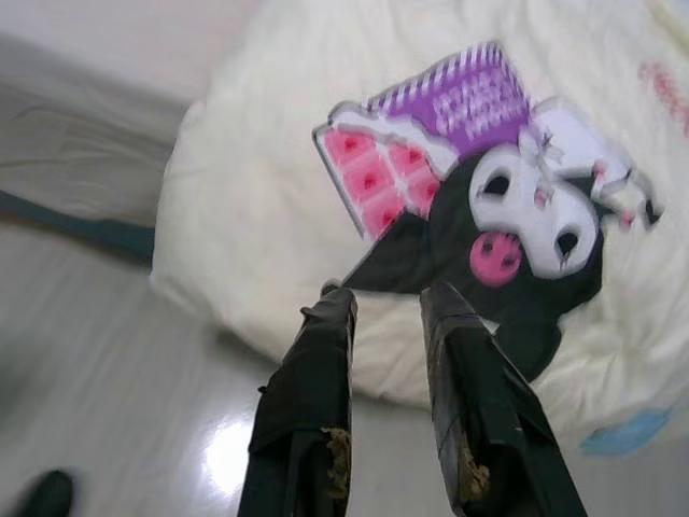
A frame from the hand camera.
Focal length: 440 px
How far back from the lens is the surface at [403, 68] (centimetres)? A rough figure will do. 31 cm
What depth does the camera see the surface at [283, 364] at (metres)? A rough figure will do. 0.07 m
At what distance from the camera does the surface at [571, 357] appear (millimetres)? 333 mm
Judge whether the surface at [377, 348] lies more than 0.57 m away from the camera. no
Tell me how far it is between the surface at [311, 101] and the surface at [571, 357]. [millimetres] 271 mm
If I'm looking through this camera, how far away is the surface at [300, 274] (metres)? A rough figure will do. 0.29 m
